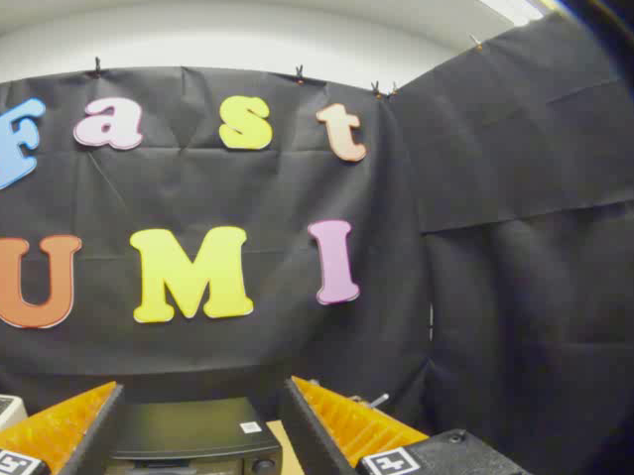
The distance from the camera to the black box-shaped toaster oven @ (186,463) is 0.323 m.
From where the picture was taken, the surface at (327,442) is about 0.086 m away.
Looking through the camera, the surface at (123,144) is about 0.874 m away.
